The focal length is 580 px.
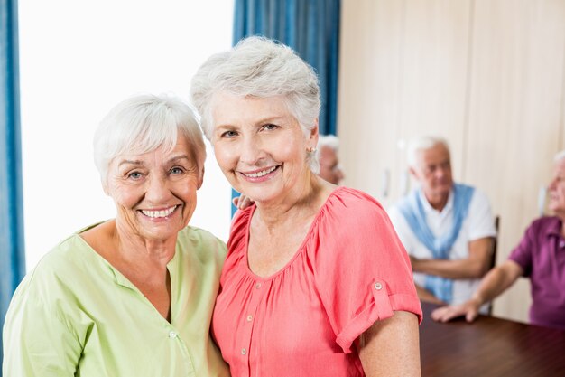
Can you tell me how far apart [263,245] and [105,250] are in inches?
14.8

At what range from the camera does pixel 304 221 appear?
4.46 ft

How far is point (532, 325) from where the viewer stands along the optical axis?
6.77 feet

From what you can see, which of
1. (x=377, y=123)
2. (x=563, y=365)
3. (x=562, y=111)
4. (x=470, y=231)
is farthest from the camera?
(x=377, y=123)

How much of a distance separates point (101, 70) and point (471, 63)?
233cm

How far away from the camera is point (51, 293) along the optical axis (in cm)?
117

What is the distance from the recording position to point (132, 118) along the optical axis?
1.26 meters

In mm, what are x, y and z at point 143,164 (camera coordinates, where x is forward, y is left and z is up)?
(1278, 306, 54)

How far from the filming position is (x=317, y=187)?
140 cm

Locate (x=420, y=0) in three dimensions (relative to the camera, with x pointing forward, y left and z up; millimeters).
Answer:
(4008, -953, 1300)

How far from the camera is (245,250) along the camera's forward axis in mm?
1479

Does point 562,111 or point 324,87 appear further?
point 324,87

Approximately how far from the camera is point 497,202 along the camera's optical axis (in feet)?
12.3

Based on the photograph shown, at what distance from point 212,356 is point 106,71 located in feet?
6.70

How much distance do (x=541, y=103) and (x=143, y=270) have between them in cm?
295

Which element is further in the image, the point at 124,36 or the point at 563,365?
the point at 124,36

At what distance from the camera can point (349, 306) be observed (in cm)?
117

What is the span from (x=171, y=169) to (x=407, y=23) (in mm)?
3180

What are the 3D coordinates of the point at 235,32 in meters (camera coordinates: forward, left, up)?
(3.63, 0.30, 0.98)

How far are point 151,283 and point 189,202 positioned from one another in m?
0.22

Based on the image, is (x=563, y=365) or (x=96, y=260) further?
(x=563, y=365)

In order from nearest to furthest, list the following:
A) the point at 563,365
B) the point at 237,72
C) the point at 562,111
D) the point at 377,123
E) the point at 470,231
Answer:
the point at 237,72
the point at 563,365
the point at 470,231
the point at 562,111
the point at 377,123

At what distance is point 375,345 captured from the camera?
1157 millimetres
